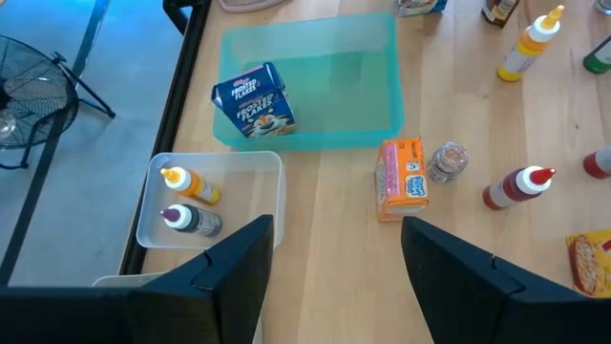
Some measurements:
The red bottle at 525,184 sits 12 inches from the gripper's fingertips.
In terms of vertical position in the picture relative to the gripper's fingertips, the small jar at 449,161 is further up.
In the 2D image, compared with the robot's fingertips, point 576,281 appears lower.
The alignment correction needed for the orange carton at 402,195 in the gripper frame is 3 inches to the right and 3 inches down.
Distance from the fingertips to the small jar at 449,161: 12 inches.
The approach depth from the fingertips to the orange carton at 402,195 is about 7 inches.
